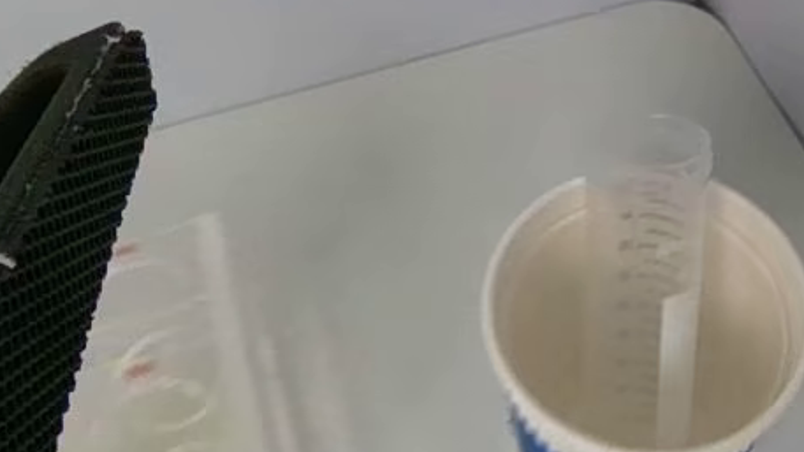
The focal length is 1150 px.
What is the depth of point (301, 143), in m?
0.415
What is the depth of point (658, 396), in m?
0.267
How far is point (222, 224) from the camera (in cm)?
39.4
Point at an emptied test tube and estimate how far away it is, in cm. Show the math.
Position in the image: (623, 370)
Edges: (591, 276), (701, 284)
Size in pixels = sqrt((701 - 591)**2 + (284 - 276)**2) = 110 px
Physical size ~ 2.7 cm
Distance from the camera = focal length * physical size / size in pixels = 1150 * 2.7 / 110 = 28.2 cm
